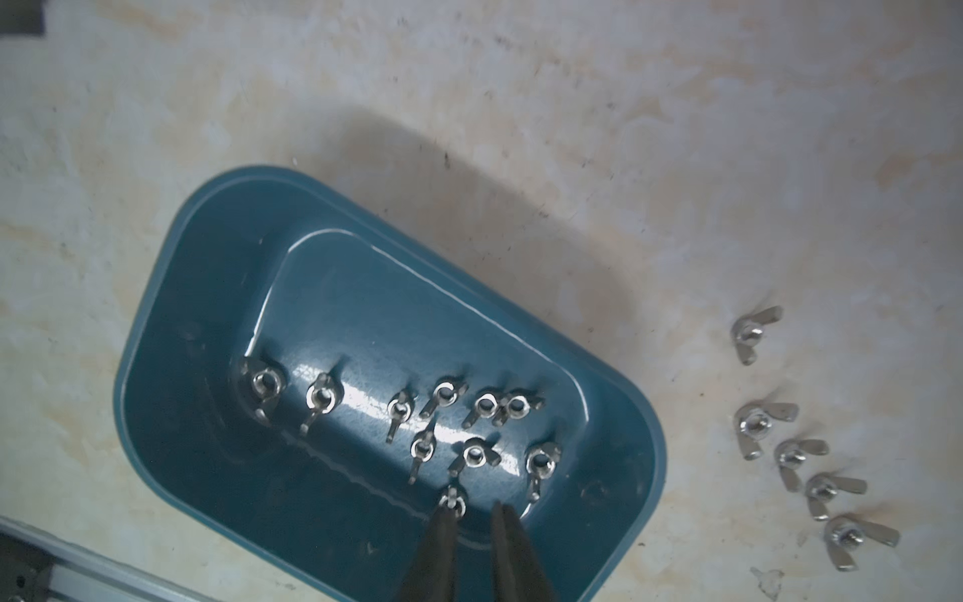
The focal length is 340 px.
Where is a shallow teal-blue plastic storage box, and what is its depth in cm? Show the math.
Pixel: (156, 339)
Opposite edges: (148, 283), (612, 570)
Size in pixels = √((612 - 148)² + (570 - 283)²) = 546 px
Real size ≈ 25.2 cm
Depth = focal length × real size / size in pixels = 340 × 25.2 / 546 = 15.7 cm
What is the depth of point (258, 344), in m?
0.218
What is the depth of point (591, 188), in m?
0.196
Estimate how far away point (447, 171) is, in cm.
19.8
